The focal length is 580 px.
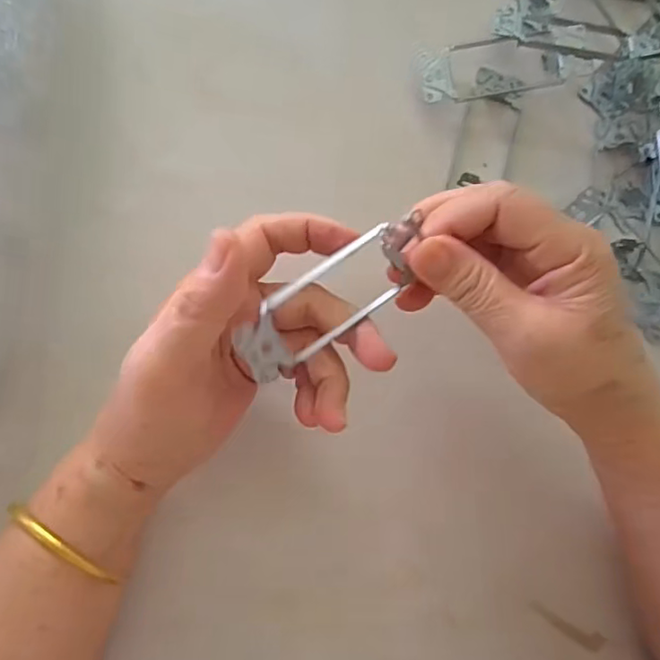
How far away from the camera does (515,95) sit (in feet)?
1.246

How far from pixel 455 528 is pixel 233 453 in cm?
13.7

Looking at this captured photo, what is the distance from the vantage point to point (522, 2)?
0.389 meters

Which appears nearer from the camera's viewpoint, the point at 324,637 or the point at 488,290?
the point at 488,290

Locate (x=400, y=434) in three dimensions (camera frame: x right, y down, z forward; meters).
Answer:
(0.040, 0.060, 0.330)

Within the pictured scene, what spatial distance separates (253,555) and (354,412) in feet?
0.315

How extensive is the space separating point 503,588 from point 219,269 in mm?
261

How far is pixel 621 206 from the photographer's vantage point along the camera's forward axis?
37.9 cm

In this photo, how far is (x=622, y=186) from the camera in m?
0.380

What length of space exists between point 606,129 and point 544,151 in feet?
0.157

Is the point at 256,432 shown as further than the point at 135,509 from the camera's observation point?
Yes

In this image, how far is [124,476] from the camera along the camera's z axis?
25.6cm

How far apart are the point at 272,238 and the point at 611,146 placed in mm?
250

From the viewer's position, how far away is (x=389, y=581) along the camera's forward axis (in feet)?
1.080

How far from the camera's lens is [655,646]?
32.5 cm

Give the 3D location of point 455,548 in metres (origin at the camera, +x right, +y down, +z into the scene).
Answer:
(0.074, 0.128, 0.338)

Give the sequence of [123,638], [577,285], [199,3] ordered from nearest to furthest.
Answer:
[577,285] < [123,638] < [199,3]

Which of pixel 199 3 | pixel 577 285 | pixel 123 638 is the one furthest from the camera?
pixel 199 3

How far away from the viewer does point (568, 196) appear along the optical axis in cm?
37.0

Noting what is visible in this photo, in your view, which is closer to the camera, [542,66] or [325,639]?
[325,639]

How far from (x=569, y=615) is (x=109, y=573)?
10.26 inches

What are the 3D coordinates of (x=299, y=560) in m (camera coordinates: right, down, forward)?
(-0.017, 0.128, 0.321)

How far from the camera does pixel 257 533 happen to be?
0.320 meters
